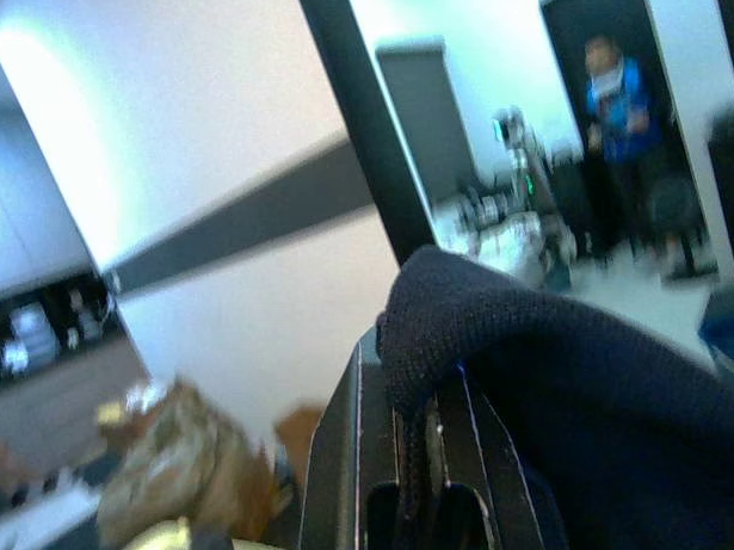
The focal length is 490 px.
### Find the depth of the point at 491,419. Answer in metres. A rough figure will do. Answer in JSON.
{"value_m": 0.07}

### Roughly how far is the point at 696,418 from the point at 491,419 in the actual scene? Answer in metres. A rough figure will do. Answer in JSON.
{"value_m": 0.03}

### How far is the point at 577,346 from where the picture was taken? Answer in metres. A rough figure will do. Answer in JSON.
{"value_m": 0.07}

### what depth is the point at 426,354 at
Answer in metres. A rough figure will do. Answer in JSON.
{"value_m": 0.07}

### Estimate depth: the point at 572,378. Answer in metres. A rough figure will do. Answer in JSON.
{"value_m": 0.07}

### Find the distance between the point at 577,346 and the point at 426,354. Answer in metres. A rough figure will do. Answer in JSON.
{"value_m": 0.02}

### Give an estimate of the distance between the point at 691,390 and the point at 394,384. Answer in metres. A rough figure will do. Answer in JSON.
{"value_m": 0.04}

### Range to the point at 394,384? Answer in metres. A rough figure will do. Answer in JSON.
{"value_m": 0.07}

